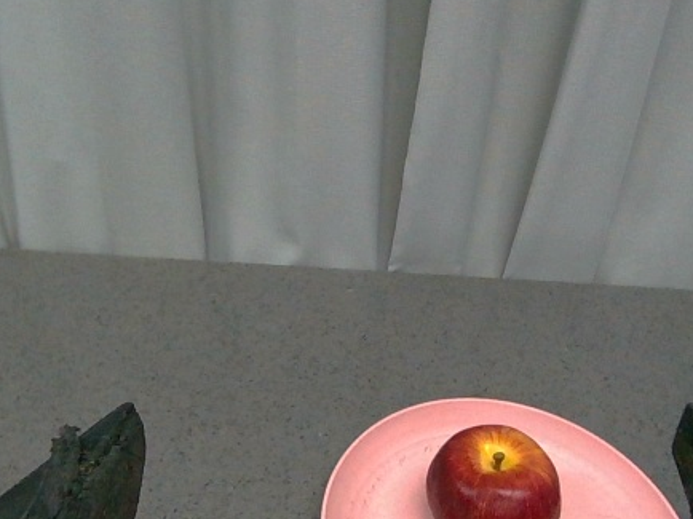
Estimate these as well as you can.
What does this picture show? A red apple with a yellow patch around its stem sits on a pink plate on a grey speckled surface, with a pale curtain behind and dark gripper fingertips at the edges.
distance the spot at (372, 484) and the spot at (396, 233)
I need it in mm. 310
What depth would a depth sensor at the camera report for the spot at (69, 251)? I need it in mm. 702
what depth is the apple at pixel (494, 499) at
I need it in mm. 343
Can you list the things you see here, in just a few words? Apple, pink plate, grey speckled surface, pale curtain, dark gripper fingers
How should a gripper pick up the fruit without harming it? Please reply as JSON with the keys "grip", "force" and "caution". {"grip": "close the fingers around opposite sides of the fruit", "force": "gentle but firm", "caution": "avoid squeezing hard enough to bruise it, and don't pull it by the stem"}
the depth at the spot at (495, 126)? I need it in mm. 626
